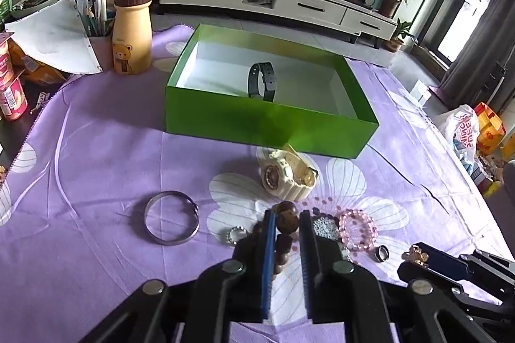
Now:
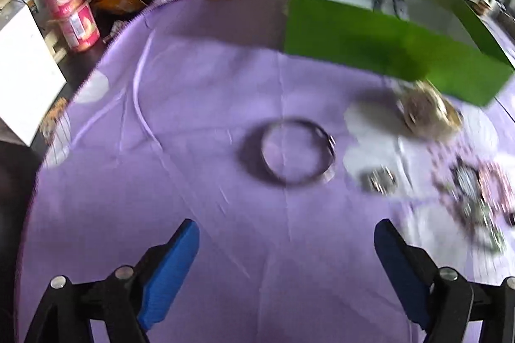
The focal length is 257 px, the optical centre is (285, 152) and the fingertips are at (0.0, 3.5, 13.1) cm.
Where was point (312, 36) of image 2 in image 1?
[186, 119]
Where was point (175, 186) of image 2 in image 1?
[87, 244]
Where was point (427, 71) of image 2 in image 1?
[292, 136]
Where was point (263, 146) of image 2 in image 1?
[146, 214]
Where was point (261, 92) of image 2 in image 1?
[145, 169]
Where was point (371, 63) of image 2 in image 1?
[239, 134]
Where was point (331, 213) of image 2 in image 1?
[196, 261]
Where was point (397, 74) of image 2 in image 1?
[263, 141]
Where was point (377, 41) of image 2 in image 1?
[245, 116]
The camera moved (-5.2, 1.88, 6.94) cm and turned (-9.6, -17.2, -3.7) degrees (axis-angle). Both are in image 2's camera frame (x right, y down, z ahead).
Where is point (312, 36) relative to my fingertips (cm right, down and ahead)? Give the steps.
In image 1: (186, 119)
Lens distortion: too large to triangulate
Estimated depth ≈ 23.6 cm
Right of the camera ≈ 2.7 cm
Down from the camera ≈ -11.4 cm
From the fingertips = (right, down, depth) − fingertips = (2.7, -11.4, 23.6) − (0.0, 3.5, 13.1) = (2.7, -14.9, 10.5) cm
Between the fingers? no
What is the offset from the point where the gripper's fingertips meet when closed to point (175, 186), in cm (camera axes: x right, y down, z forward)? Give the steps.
In image 1: (87, 244)
Lens distortion: too large to triangulate
Estimated depth ≈ 17.3 cm
Right of the camera ≈ -8.0 cm
Down from the camera ≈ 2.5 cm
From the fingertips = (right, down, depth) − fingertips = (-8.0, 2.5, 17.3) − (0.0, 3.5, 13.1) = (-8.0, -1.0, 4.2) cm
Between the fingers? no
